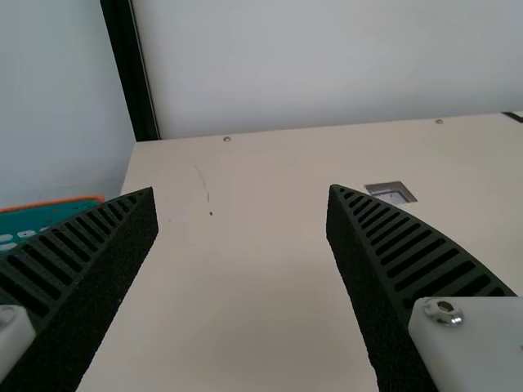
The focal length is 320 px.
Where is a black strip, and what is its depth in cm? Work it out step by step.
Pixel: (140, 95)
Endpoints: (119, 72), (143, 66)
Apparent size = √((143 − 119)² + (72 − 66)²) = 25 px
True size ≈ 4.1 cm
Distance from the camera = focal length × true size / apparent size = 320 × 4.1 / 25 = 52.5 cm
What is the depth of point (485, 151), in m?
0.569
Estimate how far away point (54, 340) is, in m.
0.072
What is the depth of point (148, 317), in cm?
31.1
